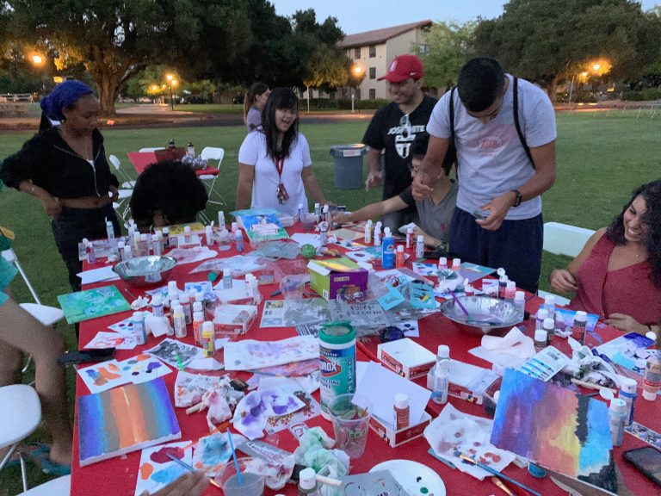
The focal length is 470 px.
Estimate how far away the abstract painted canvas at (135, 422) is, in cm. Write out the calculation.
Edge pixels: (77, 433), (172, 406)
Real size ≈ 27.1 cm
Size in the image = √((172 − 77)² + (433 − 406)²) = 99 px
Distance from the camera = focal length × real size / size in the image = 470 × 27.1 / 99 = 128.7 cm
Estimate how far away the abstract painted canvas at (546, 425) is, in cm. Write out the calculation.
Edge pixels: (495, 409), (614, 464)
Real size ≈ 29.9 cm
Size in the image = √((614 − 495)² + (464 − 409)²) = 131 px
Distance from the camera = focal length × real size / size in the image = 470 × 29.9 / 131 = 107.3 cm
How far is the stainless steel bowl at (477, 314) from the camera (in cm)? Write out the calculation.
Edge pixels: (441, 311), (523, 318)
Real size ≈ 32.6 cm
Size in the image = √((523 − 441)² + (318 − 311)²) = 82 px
Distance from the camera = focal length × real size / size in the image = 470 × 32.6 / 82 = 186.9 cm
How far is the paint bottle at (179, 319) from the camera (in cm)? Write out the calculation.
Edge pixels: (176, 304), (181, 338)
Real size ≈ 13.1 cm
Size in the image = √((181 − 176)² + (338 − 304)²) = 34 px
Distance from the camera = focal length × real size / size in the image = 470 × 13.1 / 34 = 181.1 cm
